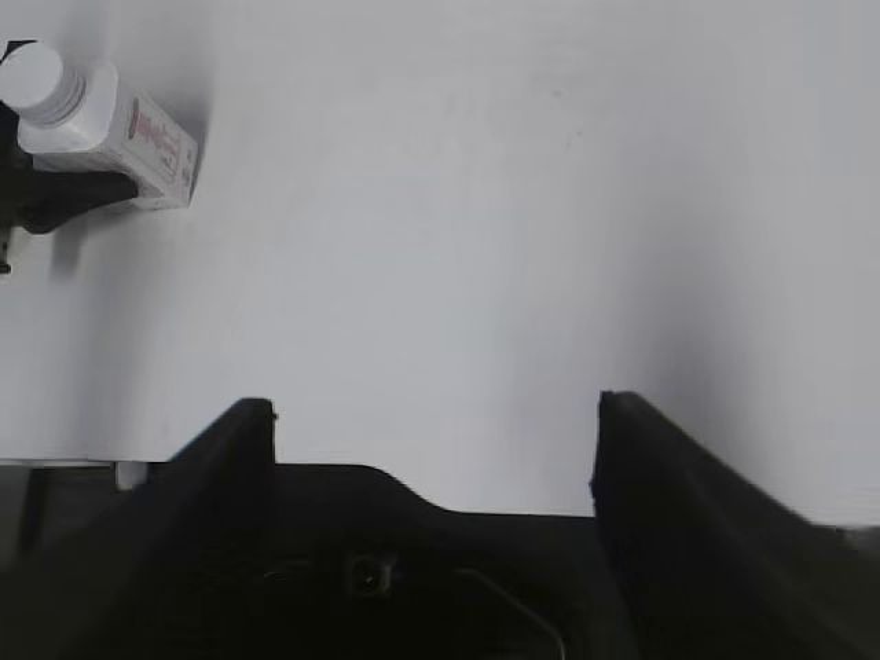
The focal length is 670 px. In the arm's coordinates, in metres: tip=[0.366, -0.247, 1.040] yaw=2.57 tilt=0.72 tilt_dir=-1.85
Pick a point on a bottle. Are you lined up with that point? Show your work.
Bottle: pixel (84, 123)
Spot straight below the gripper: (548, 470)
Error right in the picture ≈ -0.229 m
Error up in the picture ≈ 0.183 m
Picture right, in the arm's axes = (cos(yaw), sin(yaw)) = (cos(2.57), sin(2.57)) = (-0.841, 0.541)
Picture up, in the arm's axes = (-sin(yaw), cos(yaw)) = (-0.541, -0.841)
Move = error right * picture right + error up * picture up = -0.229 * (-0.841, 0.541) + 0.183 * (-0.541, -0.841) = (0.094, -0.278) m
Target = tip + move = (0.366, -0.247) + (0.094, -0.278) = (0.460, -0.525) m
Distance to move = sqrt(0.094^2 + (-0.278)^2) = 0.293 m
Lined up (within 0.02 m)? 0.293 >= 0.02, so no
